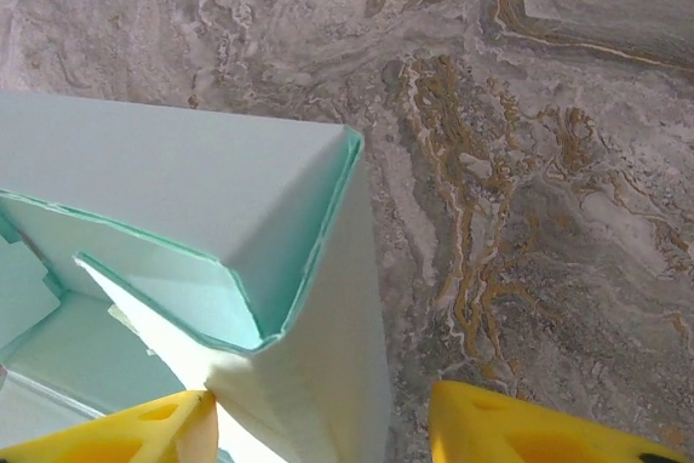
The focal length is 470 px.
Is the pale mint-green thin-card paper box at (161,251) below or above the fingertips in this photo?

above

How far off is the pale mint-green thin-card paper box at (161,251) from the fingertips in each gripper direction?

left 2.6 cm, then up 3.7 cm, then back 0.3 cm

